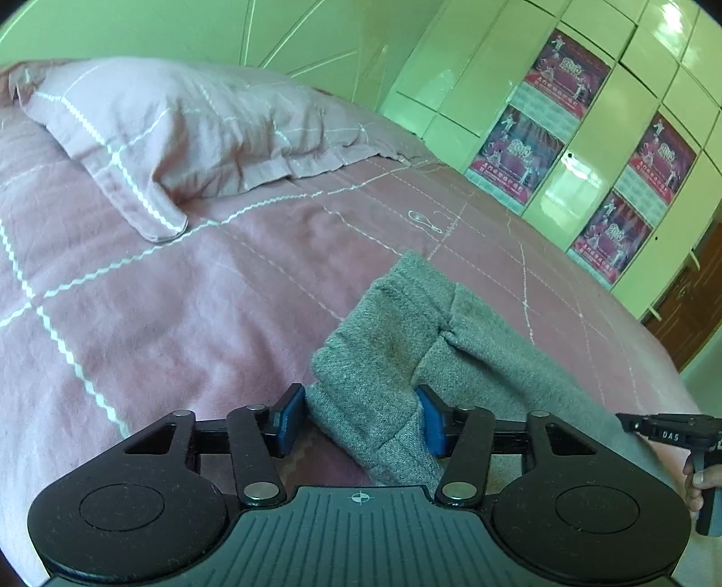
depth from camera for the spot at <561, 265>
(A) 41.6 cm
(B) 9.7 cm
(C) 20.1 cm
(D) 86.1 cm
D
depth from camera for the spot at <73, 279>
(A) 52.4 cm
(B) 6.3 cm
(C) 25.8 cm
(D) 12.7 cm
D
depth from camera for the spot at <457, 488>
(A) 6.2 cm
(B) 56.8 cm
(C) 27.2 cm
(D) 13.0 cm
A
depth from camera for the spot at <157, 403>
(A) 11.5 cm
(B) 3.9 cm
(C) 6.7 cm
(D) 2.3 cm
A
